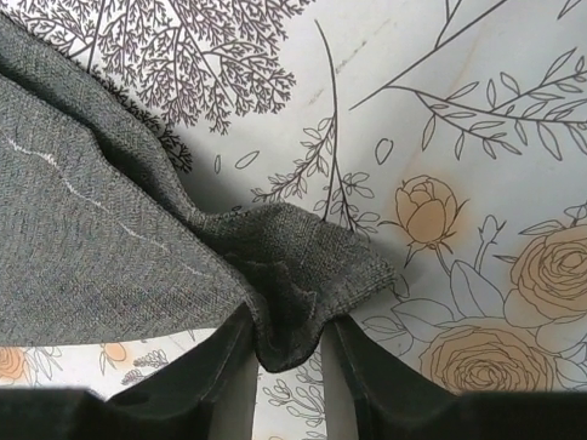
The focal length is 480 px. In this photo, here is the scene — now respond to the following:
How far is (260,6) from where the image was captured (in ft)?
0.393

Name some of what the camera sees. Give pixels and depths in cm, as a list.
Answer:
- cloth (53, 233): 17.0 cm

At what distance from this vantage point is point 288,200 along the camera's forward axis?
0.457ft

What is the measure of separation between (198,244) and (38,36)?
7.7cm

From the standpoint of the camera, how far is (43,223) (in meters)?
0.170

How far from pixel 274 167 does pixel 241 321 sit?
44 millimetres

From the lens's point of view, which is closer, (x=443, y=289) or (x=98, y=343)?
(x=443, y=289)

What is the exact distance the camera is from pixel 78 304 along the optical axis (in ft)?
0.589

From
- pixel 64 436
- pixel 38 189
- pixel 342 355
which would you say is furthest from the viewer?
pixel 38 189

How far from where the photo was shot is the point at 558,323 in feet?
0.421

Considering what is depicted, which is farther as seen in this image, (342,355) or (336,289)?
(336,289)

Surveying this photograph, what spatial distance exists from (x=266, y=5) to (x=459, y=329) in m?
0.103

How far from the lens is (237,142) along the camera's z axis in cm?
13.7

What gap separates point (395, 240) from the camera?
0.134 m

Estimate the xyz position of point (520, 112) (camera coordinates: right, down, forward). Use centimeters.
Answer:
(5.2, -2.5, 11.1)

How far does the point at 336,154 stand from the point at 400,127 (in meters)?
0.018

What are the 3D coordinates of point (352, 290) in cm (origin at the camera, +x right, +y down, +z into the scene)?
(1.7, 2.1, 13.8)

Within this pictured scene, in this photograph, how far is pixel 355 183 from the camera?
0.131m
